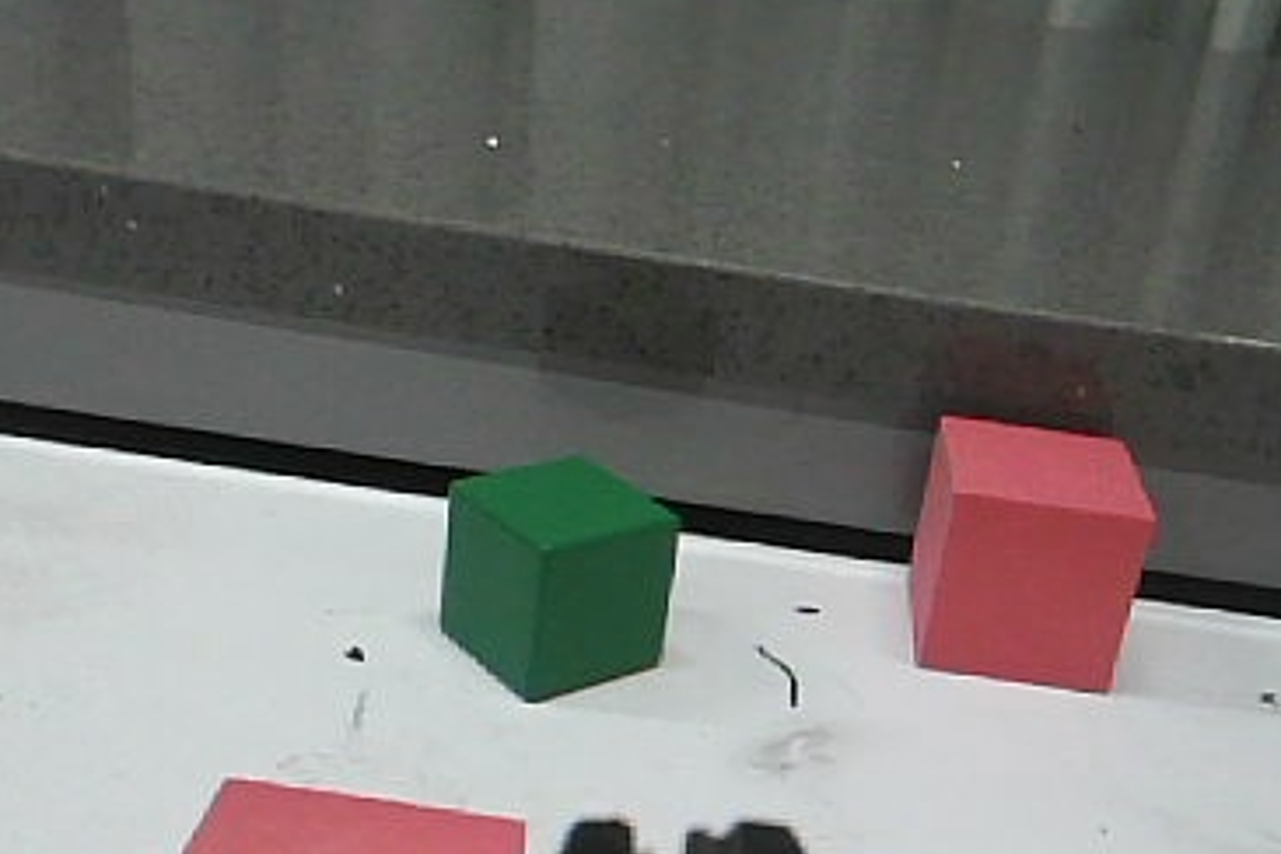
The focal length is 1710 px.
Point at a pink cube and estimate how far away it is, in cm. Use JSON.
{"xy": [1030, 551], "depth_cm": 50.6}
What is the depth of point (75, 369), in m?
0.589
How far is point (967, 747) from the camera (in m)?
0.490
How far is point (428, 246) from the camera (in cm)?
55.7
